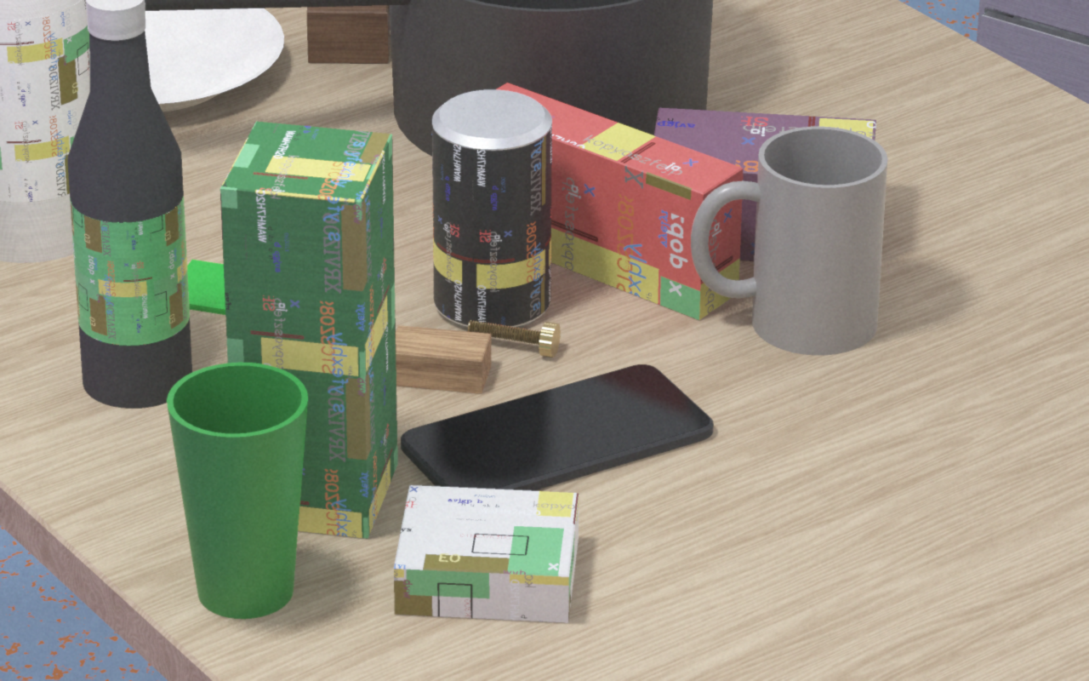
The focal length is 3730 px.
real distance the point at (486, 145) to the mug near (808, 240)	0.2 m.
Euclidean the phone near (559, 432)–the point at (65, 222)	0.3 m.
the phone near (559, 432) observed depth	2.0 m.
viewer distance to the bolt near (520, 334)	2.1 m.
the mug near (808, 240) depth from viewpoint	2.0 m.
